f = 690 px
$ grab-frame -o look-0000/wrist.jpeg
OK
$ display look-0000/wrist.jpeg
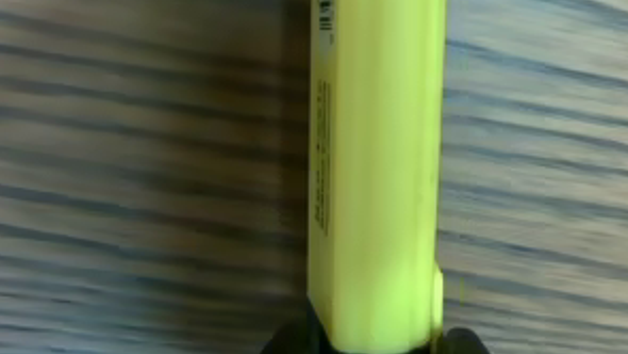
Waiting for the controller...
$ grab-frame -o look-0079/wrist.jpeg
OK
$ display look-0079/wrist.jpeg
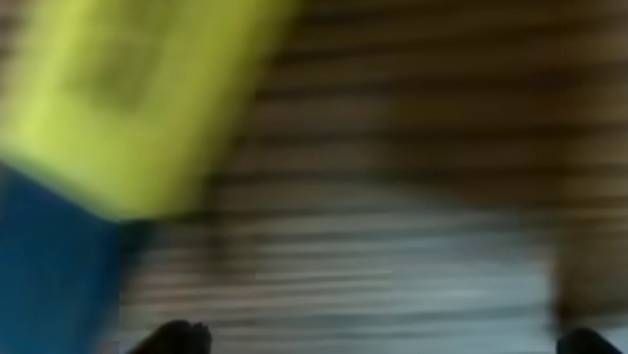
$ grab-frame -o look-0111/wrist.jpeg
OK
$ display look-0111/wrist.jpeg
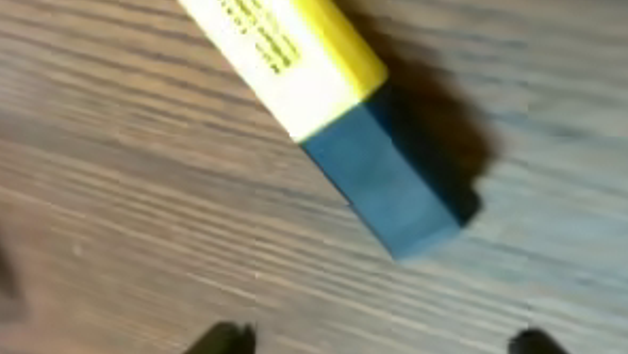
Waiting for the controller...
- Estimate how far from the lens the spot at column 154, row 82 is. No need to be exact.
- Approximately 7 inches.
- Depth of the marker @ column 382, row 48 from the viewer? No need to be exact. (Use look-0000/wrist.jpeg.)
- Approximately 3 inches.
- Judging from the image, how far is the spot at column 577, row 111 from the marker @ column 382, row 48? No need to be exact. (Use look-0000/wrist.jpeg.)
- Approximately 2 inches.
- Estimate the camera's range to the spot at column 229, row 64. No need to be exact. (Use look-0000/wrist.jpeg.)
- Approximately 4 inches.
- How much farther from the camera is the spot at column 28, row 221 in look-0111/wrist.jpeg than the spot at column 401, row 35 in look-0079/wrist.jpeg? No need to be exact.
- 5 inches.
